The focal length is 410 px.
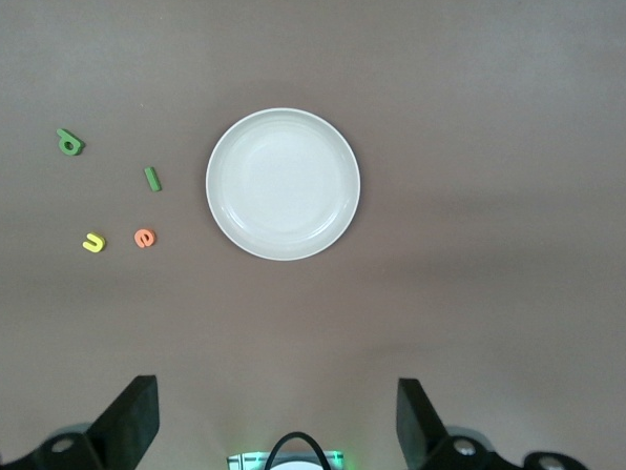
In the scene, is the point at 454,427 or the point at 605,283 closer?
the point at 605,283

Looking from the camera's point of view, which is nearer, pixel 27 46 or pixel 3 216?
pixel 27 46

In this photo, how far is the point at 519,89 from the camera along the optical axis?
52.4cm

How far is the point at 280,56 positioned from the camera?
502 mm

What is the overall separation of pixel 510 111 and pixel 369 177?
20.2cm

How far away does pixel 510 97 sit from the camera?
1.728 ft

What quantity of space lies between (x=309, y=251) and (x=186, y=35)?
31.2 centimetres

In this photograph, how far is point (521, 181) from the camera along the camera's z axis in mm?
559

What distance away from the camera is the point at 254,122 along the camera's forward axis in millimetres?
511

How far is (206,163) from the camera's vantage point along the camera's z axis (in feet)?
1.761

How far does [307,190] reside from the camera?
54.9cm

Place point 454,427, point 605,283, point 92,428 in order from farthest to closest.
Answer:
point 454,427, point 605,283, point 92,428

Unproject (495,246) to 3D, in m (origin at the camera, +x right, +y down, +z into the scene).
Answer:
(0.262, 0.017, 0.585)

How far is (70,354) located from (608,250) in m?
0.820

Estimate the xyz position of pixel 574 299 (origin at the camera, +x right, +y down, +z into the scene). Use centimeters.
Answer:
(39.5, 9.7, 61.4)

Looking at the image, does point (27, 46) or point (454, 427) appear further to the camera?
point (454, 427)

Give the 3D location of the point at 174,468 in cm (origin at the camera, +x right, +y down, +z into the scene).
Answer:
(-23.6, 39.9, 68.2)

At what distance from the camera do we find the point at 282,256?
1.833ft

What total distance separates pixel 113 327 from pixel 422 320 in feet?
1.524

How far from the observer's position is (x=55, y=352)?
61.0 centimetres

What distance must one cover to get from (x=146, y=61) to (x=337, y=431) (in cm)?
61.9

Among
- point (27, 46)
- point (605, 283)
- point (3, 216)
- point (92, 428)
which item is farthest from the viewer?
point (605, 283)

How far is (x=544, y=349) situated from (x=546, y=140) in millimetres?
325
